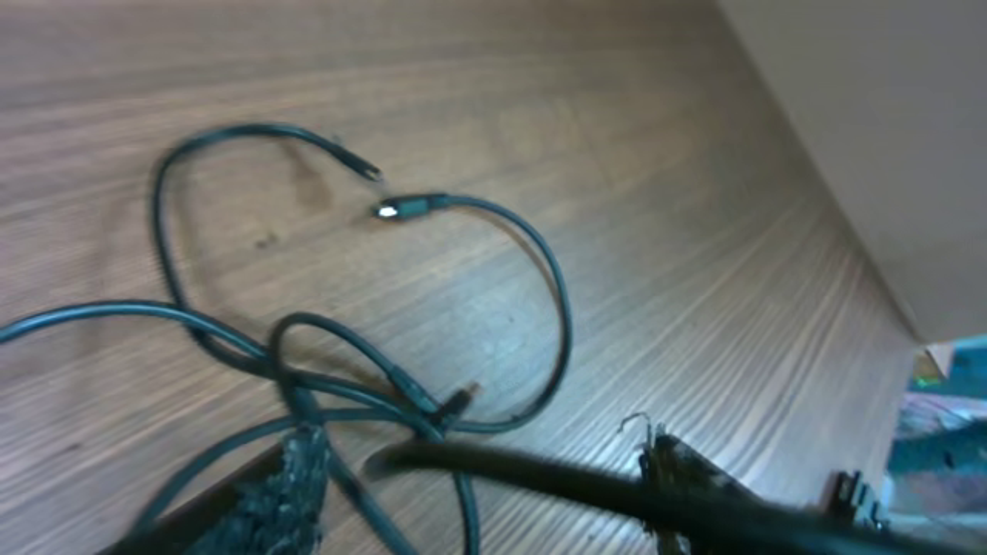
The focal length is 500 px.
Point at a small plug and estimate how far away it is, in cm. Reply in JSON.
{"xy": [409, 207], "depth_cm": 30.2}
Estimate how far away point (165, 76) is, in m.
0.258
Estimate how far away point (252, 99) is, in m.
0.281
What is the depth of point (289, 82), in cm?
29.7
